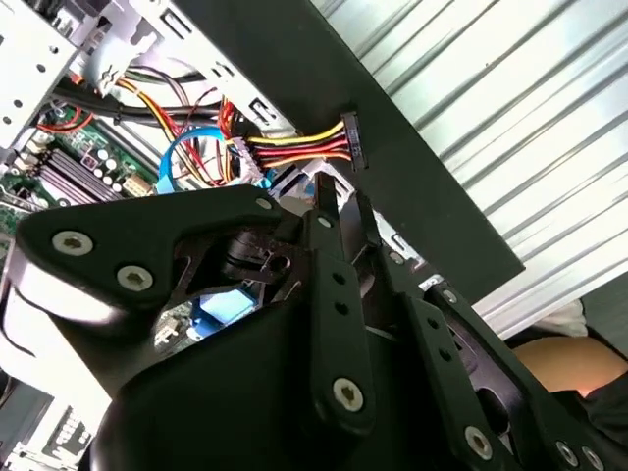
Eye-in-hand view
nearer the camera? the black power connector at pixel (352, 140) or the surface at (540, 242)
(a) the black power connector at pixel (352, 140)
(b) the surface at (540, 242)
a
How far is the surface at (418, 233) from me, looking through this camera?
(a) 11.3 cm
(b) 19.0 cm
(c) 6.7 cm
b
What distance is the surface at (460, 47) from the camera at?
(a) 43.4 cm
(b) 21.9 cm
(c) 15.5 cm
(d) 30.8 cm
d
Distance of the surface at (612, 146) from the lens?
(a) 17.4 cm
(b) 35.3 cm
b
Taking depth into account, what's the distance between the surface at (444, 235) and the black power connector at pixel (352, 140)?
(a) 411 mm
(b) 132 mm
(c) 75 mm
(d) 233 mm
c
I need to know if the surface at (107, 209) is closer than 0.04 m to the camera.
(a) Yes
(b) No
b
